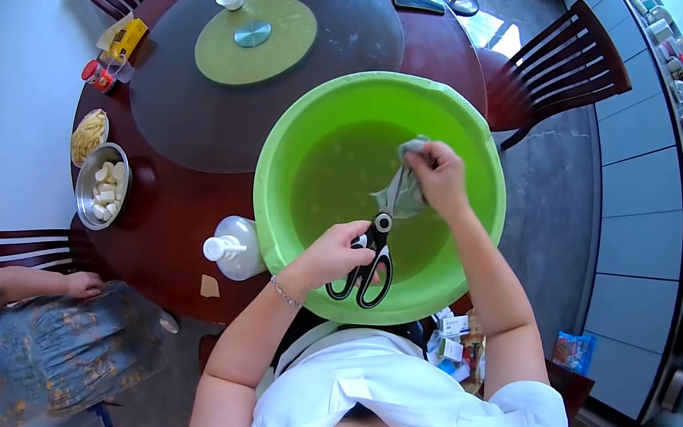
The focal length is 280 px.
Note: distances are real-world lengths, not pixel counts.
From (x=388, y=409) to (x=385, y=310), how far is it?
0.676 ft

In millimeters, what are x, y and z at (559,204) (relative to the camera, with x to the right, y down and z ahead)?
(1445, -84, 1459)

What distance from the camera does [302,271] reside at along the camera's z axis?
29.9cm

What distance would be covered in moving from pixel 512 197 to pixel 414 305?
1393 mm

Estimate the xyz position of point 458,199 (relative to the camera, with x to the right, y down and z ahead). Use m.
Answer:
(0.152, -0.020, 0.345)

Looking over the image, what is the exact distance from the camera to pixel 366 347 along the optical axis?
0.357 m

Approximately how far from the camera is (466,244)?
13.47 inches

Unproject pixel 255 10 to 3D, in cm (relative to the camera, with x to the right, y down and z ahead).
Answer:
(-24.3, -58.3, 62.1)

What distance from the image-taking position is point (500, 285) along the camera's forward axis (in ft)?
1.033

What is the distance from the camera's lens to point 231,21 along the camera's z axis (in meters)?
0.608

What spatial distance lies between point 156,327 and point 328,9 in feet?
4.212

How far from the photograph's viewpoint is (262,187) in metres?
0.404

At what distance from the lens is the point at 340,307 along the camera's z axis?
386mm

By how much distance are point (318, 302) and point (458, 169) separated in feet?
0.863

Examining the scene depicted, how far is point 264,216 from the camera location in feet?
1.317

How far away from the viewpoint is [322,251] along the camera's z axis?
12.37 inches

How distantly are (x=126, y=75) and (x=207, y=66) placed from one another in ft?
1.013
